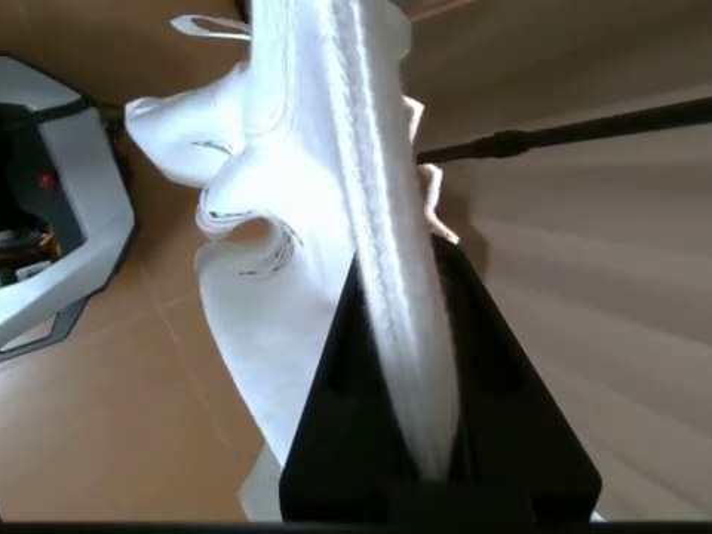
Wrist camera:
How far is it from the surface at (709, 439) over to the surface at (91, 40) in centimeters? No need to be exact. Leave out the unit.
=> 156
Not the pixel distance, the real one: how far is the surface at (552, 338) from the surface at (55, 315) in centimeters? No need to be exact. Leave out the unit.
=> 114
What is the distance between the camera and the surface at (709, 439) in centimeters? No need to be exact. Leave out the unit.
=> 85
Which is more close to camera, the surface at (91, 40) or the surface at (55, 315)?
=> surface at (55, 315)
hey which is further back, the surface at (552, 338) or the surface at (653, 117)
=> surface at (552, 338)
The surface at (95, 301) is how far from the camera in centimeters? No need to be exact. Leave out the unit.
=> 119
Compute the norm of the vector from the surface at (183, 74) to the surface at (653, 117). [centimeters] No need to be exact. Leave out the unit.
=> 112
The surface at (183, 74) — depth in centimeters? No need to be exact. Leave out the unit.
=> 120
